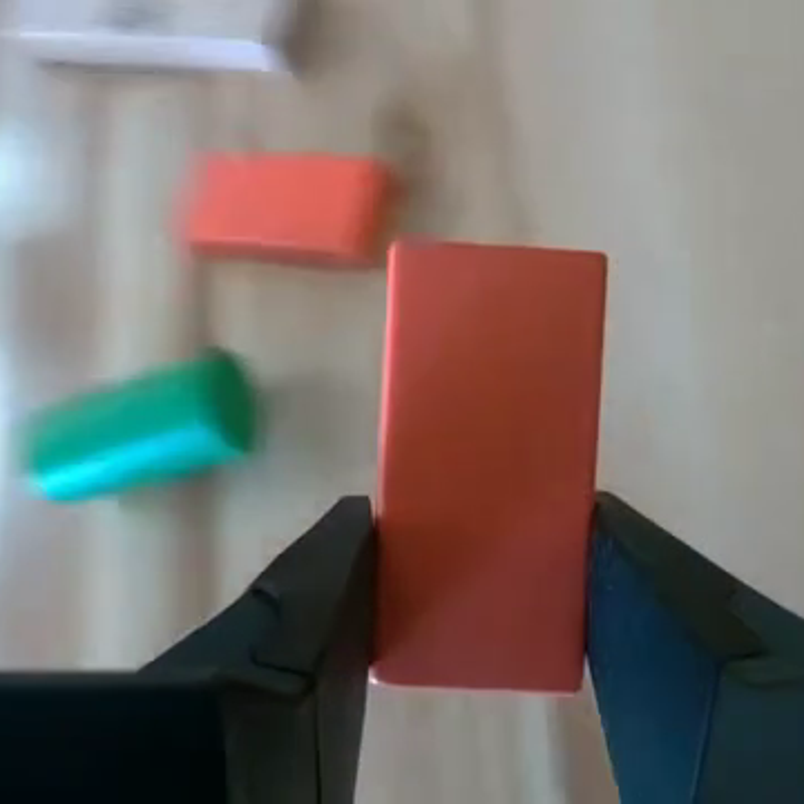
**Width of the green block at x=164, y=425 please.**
2.9 centimetres

